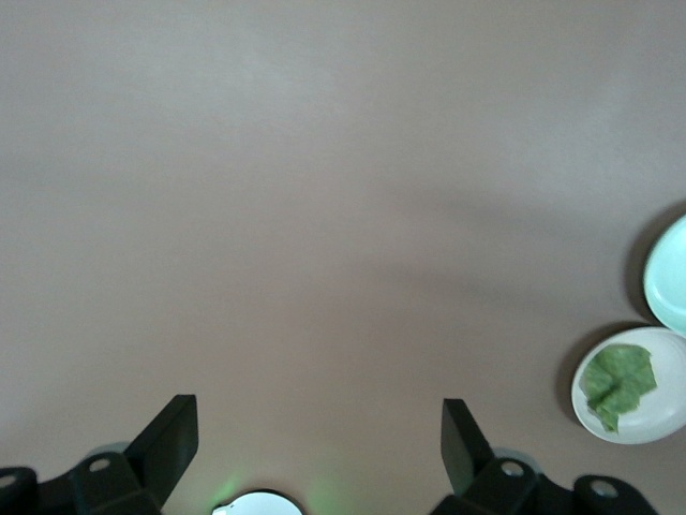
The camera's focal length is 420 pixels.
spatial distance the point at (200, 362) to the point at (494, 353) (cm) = 46.0
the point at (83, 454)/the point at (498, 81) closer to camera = point at (498, 81)
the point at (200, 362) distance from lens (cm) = 65.9
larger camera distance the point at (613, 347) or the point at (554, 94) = point at (613, 347)
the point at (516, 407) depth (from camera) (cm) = 66.2
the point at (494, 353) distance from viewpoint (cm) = 63.6
